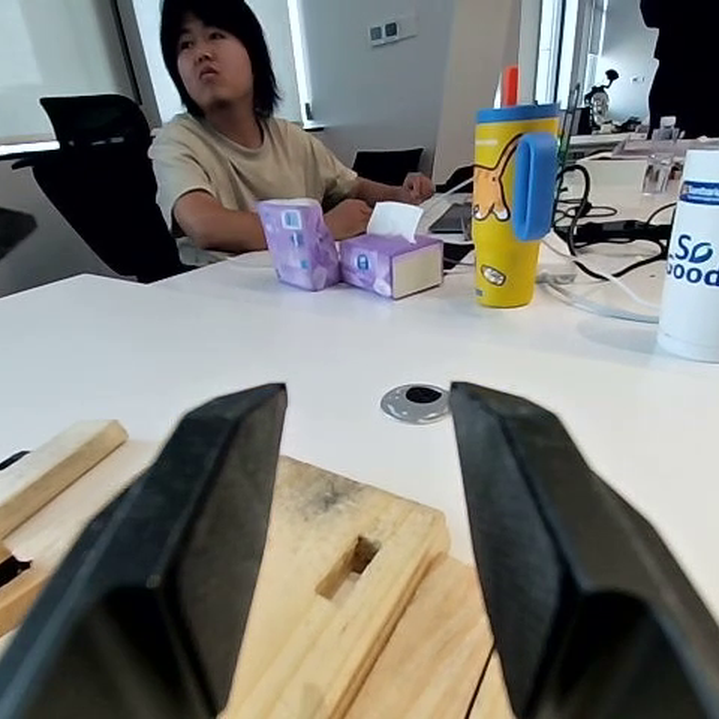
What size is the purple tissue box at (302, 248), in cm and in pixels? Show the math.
True span: about 12.3 cm
Opposite edges: (288, 200), (315, 289)
Span in the image = sqrt((315 - 288)^2 + (289 - 200)^2) = 93 px
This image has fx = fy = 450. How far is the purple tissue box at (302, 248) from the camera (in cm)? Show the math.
Depth = focal length * true span / span in the image = 450 * 12.3 / 93 = 59.5 cm
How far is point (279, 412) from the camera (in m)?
0.095
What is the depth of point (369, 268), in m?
0.611
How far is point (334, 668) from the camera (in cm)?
16.1
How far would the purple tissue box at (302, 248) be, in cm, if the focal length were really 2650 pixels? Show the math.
Depth = focal length * true span / span in the image = 2650 * 12.3 / 93 = 350.5 cm
